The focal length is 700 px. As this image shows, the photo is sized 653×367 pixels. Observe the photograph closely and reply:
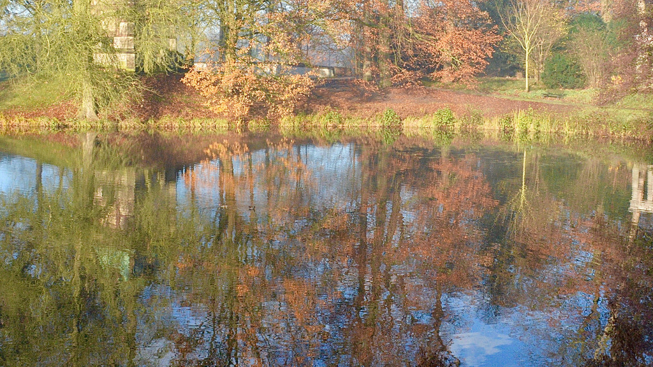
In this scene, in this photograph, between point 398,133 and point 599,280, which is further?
point 398,133

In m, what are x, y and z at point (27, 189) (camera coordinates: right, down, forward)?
(-5.28, 0.09, 12.75)

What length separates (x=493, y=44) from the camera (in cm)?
3583

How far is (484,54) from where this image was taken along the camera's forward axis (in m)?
32.1

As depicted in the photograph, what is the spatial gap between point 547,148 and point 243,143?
9336 mm

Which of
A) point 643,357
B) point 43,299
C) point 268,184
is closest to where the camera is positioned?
point 643,357

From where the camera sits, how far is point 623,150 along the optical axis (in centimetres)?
2131

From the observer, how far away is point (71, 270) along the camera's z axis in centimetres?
791

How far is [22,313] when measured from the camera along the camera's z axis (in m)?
6.54

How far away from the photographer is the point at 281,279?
7.63m

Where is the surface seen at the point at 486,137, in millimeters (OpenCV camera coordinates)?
(5756, -1664, 24620)

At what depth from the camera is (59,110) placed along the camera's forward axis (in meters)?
24.4

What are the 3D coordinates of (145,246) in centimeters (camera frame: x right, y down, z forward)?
(-225, 78, 896)

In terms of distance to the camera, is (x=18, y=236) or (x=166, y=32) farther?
(x=166, y=32)

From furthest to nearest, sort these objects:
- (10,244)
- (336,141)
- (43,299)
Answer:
(336,141)
(10,244)
(43,299)

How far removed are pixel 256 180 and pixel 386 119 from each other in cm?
1331

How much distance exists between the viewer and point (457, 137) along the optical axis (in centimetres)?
2429

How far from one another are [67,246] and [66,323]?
9.06 feet

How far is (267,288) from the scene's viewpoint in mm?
7302

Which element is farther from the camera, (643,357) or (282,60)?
(282,60)

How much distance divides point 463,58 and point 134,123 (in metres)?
14.1

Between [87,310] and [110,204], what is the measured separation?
5155 millimetres

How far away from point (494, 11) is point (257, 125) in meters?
20.1
